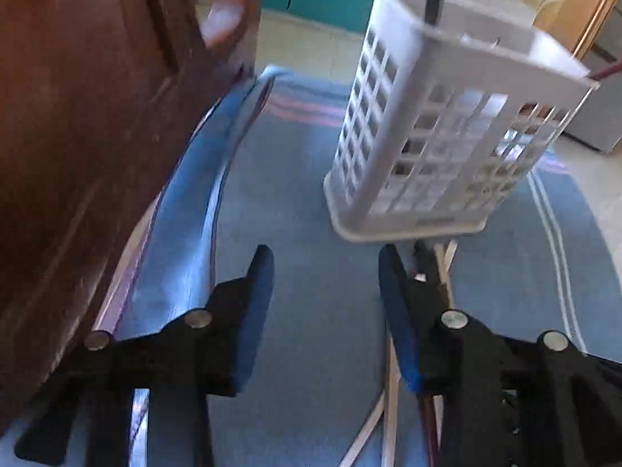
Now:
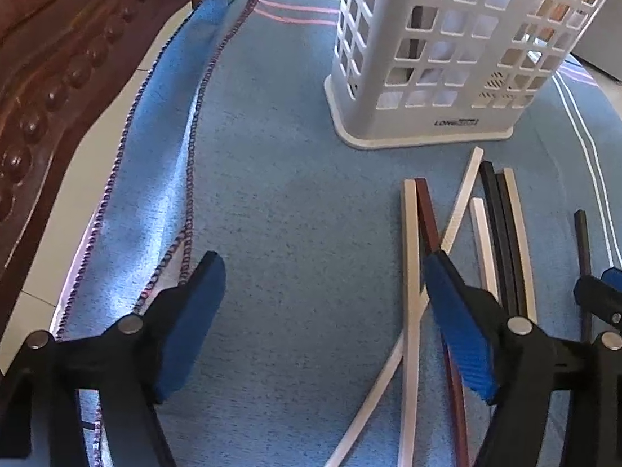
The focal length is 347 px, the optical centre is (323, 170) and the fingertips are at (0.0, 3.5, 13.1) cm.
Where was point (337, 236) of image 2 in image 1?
[331, 312]
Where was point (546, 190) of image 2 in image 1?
[511, 276]
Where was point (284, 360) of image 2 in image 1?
[284, 414]
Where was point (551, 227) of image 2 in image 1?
[514, 308]
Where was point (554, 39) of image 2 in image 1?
[524, 153]
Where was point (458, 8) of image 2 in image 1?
[443, 139]
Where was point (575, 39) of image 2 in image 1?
[545, 148]
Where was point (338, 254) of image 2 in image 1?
[331, 328]
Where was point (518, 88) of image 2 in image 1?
[491, 192]
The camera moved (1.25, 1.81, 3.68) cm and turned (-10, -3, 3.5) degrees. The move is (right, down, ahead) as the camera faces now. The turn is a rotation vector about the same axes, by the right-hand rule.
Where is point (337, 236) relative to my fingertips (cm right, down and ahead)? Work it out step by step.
Same point in image 1: (331, 312)
Lens distortion: too large to triangulate
Depth by eye ≈ 16.3 cm
Right of the camera = (x − centre x) × depth ÷ focal length = (337 − 323) × 16.3 ÷ 347 = 0.7 cm
Down from the camera = (y − centre y) × depth ÷ focal length = (236 − 170) × 16.3 ÷ 347 = 3.1 cm
Offset = (right, down, depth) − fingertips = (0.7, 3.1, 16.3) − (0.0, 3.5, 13.1) = (0.7, -0.4, 3.2) cm
Would the fingertips close on that exact spot? no
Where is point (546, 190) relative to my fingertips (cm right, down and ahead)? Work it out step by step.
Same point in image 1: (511, 276)
Lens distortion: too large to triangulate
Depth by eye ≈ 19.9 cm
Right of the camera ≈ 15.1 cm
Down from the camera ≈ 1.3 cm
Offset = (right, down, depth) − fingertips = (15.1, 1.3, 19.9) − (0.0, 3.5, 13.1) = (15.1, -2.2, 6.8) cm
Would the fingertips close on that exact spot? no
